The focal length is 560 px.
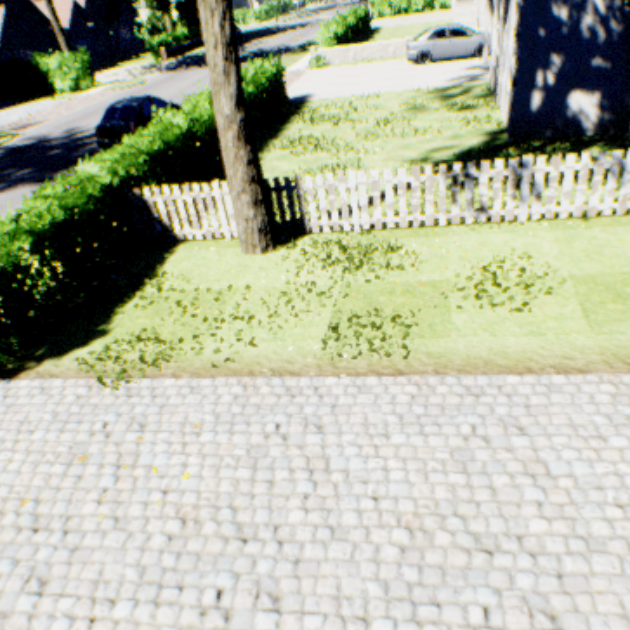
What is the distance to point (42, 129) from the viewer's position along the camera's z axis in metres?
30.7

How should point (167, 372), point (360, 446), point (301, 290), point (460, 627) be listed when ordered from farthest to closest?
point (301, 290) → point (167, 372) → point (360, 446) → point (460, 627)

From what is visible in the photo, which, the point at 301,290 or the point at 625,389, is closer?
the point at 625,389

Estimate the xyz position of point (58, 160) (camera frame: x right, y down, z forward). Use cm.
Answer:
(-1009, -586, 2363)

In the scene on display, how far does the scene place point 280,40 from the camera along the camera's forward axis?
57.6 m

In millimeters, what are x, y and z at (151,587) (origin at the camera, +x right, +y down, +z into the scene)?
(-1628, 2725, 5238)

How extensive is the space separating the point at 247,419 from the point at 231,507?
1.57 m

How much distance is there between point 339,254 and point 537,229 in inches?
160

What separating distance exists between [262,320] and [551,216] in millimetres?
6477

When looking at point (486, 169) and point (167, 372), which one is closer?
point (167, 372)

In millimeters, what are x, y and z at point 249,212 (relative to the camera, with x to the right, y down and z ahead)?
(-1328, -2003, 11973)

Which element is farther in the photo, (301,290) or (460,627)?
(301,290)

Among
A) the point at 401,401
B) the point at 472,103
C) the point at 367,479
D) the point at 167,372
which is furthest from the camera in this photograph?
the point at 472,103

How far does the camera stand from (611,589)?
4526 millimetres

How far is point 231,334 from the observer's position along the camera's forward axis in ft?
31.3

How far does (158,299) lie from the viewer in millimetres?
11130

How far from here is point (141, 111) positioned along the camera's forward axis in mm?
22504

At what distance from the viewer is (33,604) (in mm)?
5257

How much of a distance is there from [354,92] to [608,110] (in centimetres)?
1388

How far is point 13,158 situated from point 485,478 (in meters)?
25.4

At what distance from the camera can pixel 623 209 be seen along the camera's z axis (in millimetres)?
11458

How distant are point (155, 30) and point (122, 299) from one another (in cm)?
6616

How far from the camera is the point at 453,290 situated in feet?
31.8
